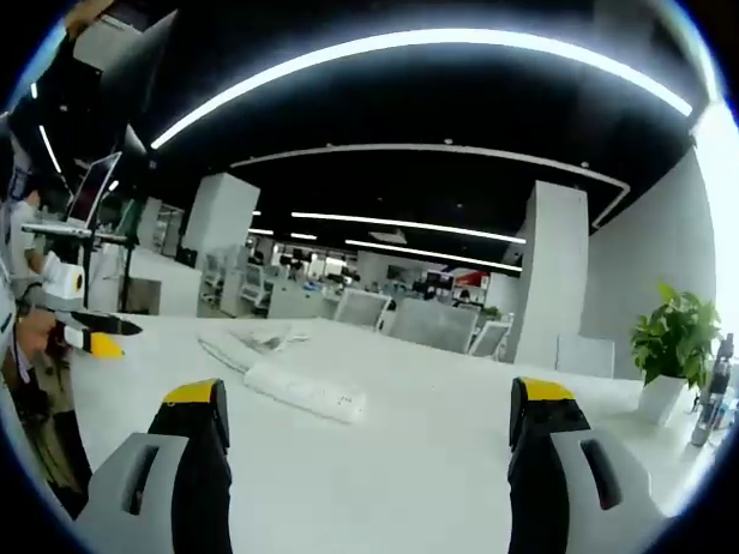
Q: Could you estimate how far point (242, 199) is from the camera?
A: Depth: 469 cm.
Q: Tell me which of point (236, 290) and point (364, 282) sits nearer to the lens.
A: point (236, 290)
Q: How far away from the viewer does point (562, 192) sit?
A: 222 cm, roughly.
